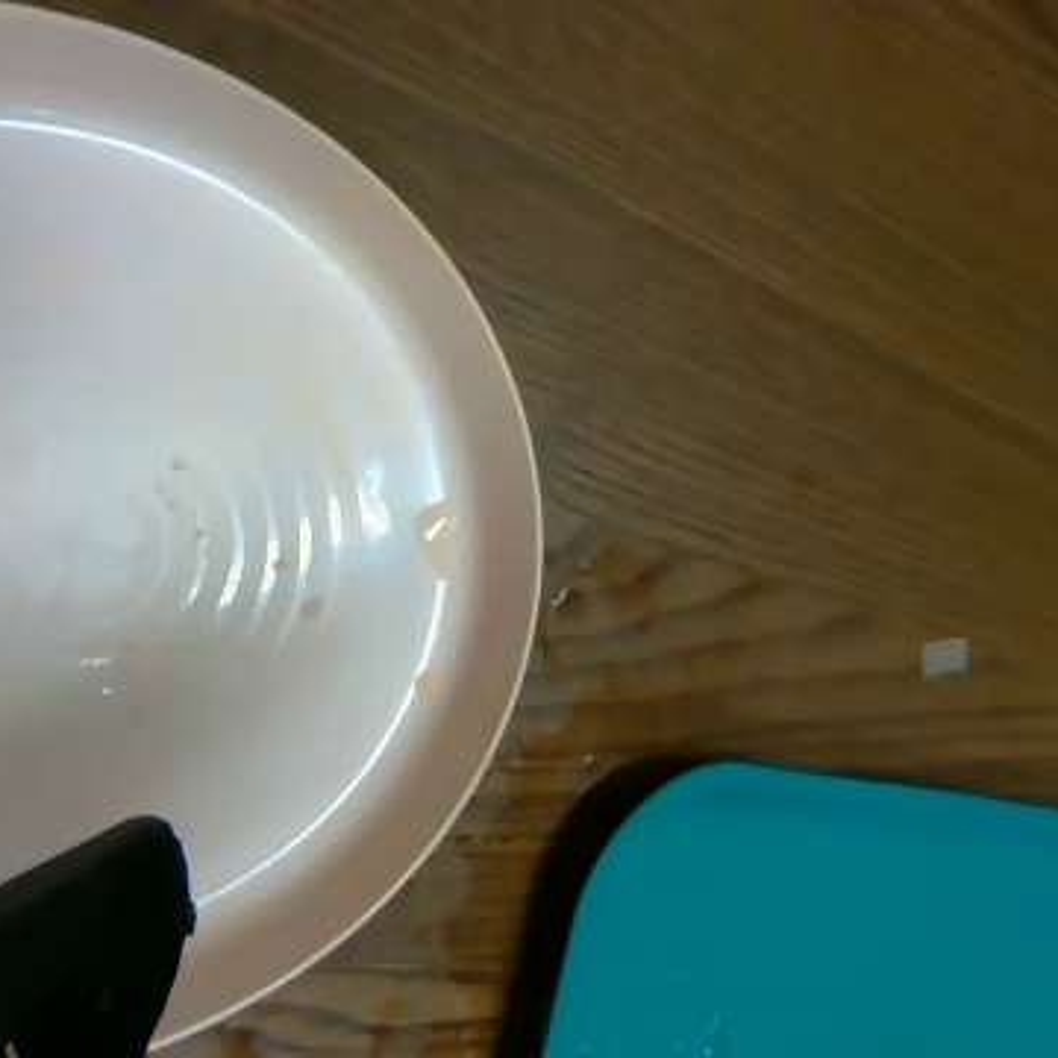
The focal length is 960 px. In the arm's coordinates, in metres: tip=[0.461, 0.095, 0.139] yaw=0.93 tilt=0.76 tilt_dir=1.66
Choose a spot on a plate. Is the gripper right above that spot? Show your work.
Plate: pixel (27, 501)
Going straight down, the gripper lands at: (277, 691)
Error right in the picture ≈ -0.048 m
Error up in the picture ≈ 0.041 m
Picture right, in the arm's axes = (cos(yaw), sin(yaw)) = (cos(0.93), sin(0.93)) = (0.598, 0.802)
Picture up, in the arm's axes = (-sin(yaw), cos(yaw)) = (-0.802, 0.598)
Move = error right × picture right + error up × picture up = -0.048 × (0.598, 0.802) + 0.041 × (-0.802, 0.598) = (-0.062, -0.014) m
Goal = tip + move = (0.461, 0.095) + (-0.062, -0.014) = (0.399, 0.081) m
Length of the move = √((-0.062)² + (-0.014)²) = 0.064 m
Lined up (within 0.02 m)? 0.064 ≥ 0.02, so no
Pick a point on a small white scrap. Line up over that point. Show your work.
Small white scrap: pixel (947, 659)
Going straight down, the gripper lands at: (277, 691)
Error right in the picture ≈ 0.241 m
Error up in the picture ≈ -0.006 m, after correcting for the viewing angle (in raw pixels, the point is above the landing spot)
Picture right, in the arm's axes = (cos(yaw), sin(yaw)) = (cos(0.93), sin(0.93)) = (0.598, 0.802)
Picture up, in the arm's axes = (-sin(yaw), cos(yaw)) = (-0.802, 0.598)
Move = error right × picture right + error up × picture up = 0.241 × (0.598, 0.802) + (-0.006) × (-0.802, 0.598) = (0.149, 0.190) m
Goal = tip + move = (0.461, 0.095) + (0.149, 0.190) = (0.610, 0.285) m
Length of the move = √(0.149² + 0.190²) = 0.241 m
Lined up before moving (within 0.02 m)? 0.241 ≥ 0.02, so no
